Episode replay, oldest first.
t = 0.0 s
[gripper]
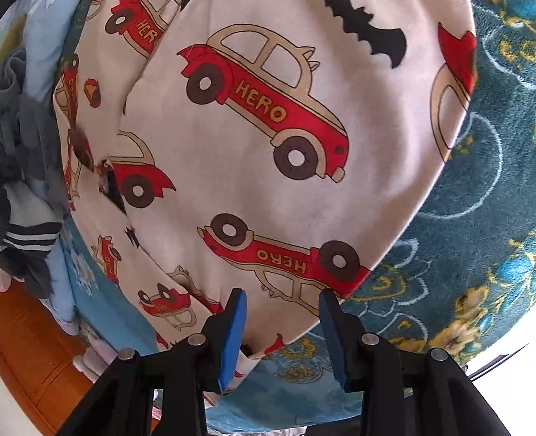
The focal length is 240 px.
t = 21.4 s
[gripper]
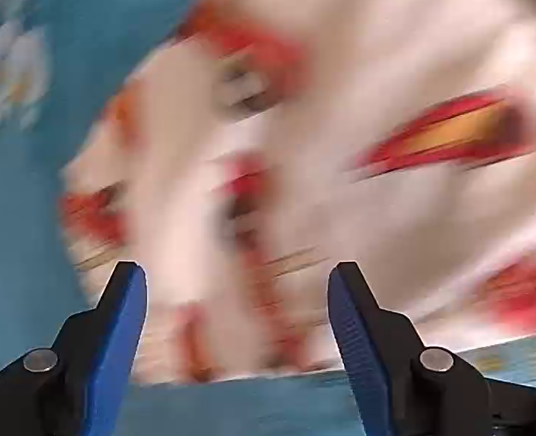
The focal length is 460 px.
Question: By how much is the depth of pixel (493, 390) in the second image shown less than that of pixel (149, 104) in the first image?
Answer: 0.050 m.

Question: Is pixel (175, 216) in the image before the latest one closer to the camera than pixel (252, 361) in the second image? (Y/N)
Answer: Y.

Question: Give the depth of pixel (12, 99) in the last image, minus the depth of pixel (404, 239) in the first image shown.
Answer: 0.222 m.

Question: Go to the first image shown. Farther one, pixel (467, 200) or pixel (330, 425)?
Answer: Pixel (330, 425).

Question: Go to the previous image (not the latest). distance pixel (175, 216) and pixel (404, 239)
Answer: Roughly 0.146 m.

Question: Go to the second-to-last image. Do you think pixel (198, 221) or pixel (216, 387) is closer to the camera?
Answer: Pixel (216, 387).

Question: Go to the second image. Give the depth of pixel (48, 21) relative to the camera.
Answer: Roughly 0.290 m.

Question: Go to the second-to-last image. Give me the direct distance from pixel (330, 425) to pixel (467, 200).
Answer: Roughly 0.363 m.

